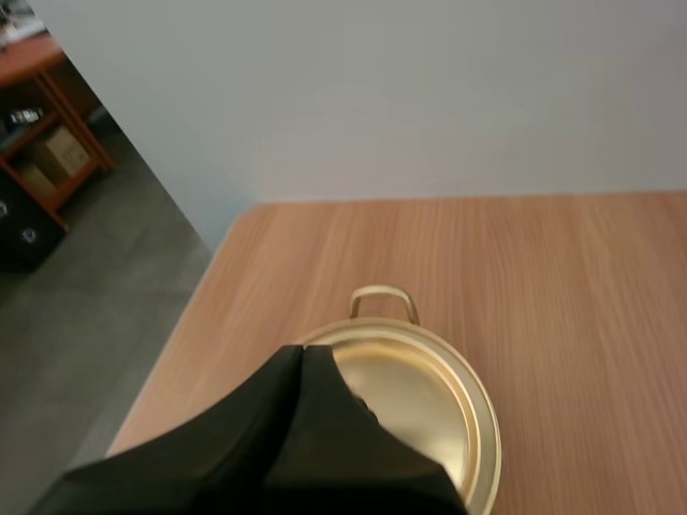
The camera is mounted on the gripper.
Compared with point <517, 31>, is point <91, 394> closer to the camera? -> No.
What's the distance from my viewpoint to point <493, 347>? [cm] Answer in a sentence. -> It's roughly 36.2 cm from the lens.
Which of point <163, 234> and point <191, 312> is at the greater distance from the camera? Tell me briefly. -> Point <163, 234>, by depth.
